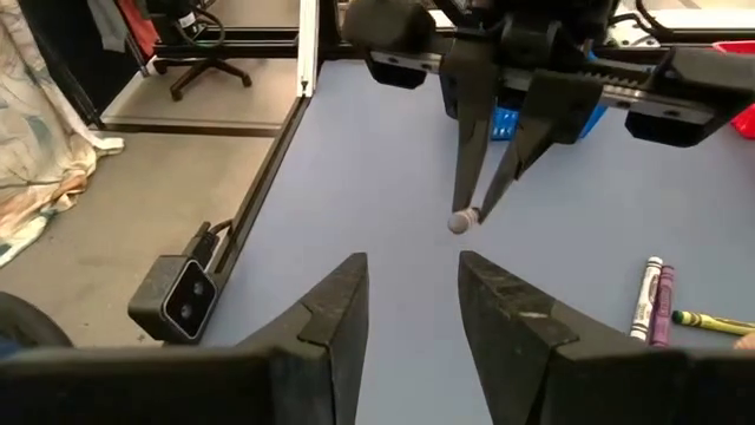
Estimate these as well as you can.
Moving straight along its axis, the tool tip reaches the level of the yellow crayon after 12.6 cm.
For the fingers to line up with the yellow crayon, the hand should shift 20.6 cm to the right.
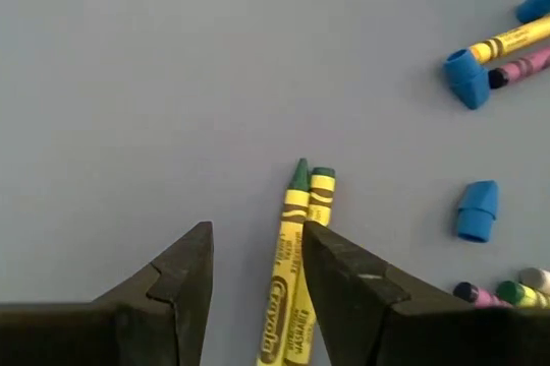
Moving straight along its axis, the tool tip reaches the level of the yellow crayon at (296,197) after 1.7 cm.
For the fingers to line up with the blue cap at (478,206), the hand should shift 8.3 cm to the right.
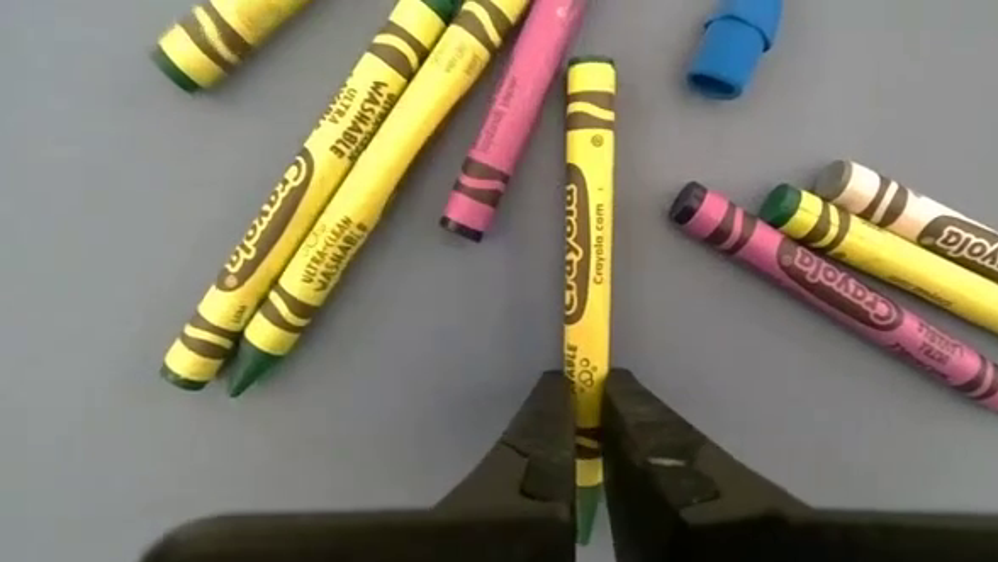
For the fingers to line up with the yellow crayon at (824,226), the hand should shift 4.1 cm to the right.
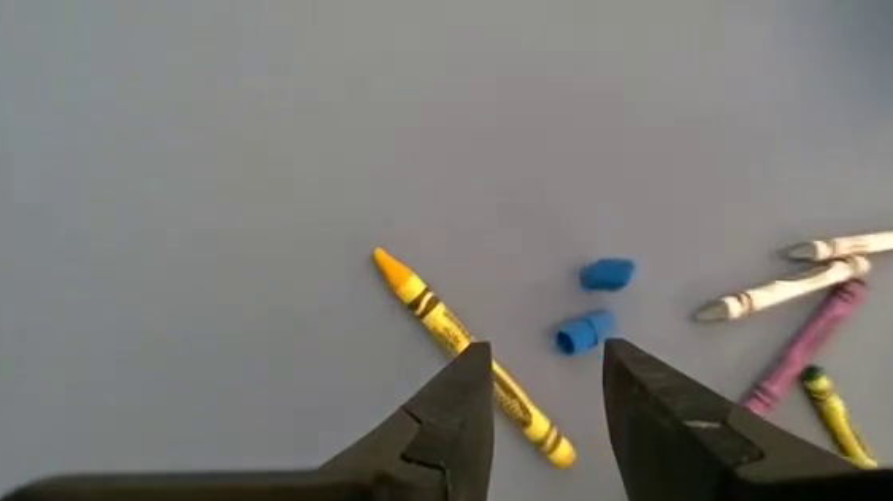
For the fingers to line up with the purple crayon at (847,295), the hand should shift 14.1 cm to the right.
